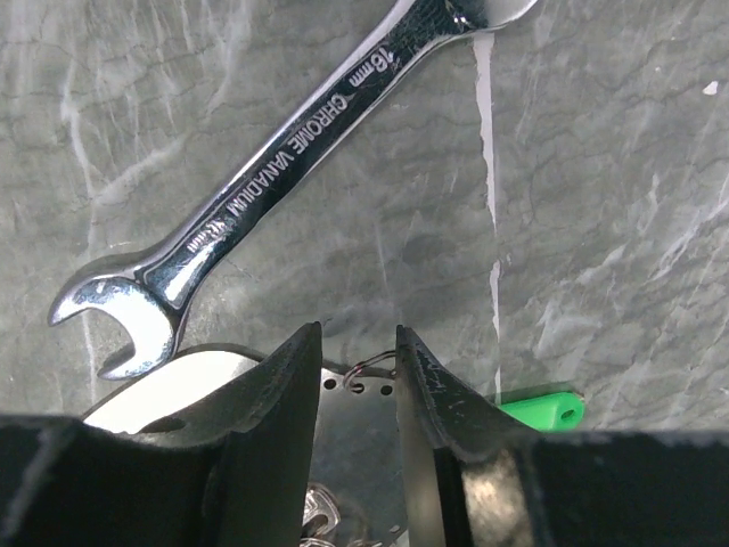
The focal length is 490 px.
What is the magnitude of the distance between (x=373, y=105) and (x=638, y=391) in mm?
147

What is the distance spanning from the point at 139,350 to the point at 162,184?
0.051 m

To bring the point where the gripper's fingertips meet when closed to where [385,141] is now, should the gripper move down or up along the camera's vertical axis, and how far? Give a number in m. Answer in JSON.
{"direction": "up", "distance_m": 0.055}

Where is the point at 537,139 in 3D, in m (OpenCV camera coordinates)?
(0.050, -0.039, 0.142)

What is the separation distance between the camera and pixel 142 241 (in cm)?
14.0

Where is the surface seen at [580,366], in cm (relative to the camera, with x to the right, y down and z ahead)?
(7.9, 3.4, 17.6)

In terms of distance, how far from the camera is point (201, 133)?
0.429 feet

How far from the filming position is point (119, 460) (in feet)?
0.131

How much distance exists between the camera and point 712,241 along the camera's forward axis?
16.2 cm

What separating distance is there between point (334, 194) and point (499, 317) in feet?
0.228

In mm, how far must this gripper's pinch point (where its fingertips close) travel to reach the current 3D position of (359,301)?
11

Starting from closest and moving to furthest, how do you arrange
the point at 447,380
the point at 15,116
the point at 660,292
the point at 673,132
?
1. the point at 447,380
2. the point at 15,116
3. the point at 673,132
4. the point at 660,292

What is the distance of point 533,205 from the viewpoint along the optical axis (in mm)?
150

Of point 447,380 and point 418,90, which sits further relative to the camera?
point 418,90

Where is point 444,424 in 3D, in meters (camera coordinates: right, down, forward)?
(0.012, 0.023, 0.075)

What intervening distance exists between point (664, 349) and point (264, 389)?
0.155 meters

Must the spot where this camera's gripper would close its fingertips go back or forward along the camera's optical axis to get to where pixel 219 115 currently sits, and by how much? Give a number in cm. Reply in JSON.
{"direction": "back", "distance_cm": 2.0}

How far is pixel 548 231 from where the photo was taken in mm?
154

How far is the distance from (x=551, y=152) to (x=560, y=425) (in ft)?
0.337

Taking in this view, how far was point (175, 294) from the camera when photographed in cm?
14.5

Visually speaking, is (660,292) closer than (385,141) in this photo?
No

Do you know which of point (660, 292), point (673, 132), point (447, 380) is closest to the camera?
point (447, 380)

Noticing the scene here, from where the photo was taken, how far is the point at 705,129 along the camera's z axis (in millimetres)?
147

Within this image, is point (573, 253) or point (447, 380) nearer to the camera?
point (447, 380)

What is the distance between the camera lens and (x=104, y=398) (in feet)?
0.519

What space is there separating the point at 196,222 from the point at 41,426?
0.358 feet

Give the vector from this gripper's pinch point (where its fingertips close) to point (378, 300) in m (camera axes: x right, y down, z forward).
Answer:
(0.006, -0.010, 0.006)
